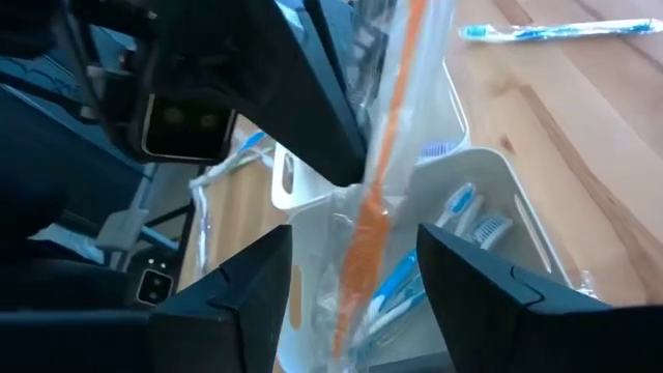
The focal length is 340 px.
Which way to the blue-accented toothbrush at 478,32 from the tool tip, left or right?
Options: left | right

right

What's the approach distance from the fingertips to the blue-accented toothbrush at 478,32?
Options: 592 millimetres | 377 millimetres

377 millimetres

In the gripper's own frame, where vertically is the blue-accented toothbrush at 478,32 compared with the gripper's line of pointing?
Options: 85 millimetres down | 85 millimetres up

85 millimetres up

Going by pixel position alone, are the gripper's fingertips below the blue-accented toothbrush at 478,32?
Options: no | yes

yes

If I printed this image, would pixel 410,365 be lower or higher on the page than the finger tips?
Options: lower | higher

lower

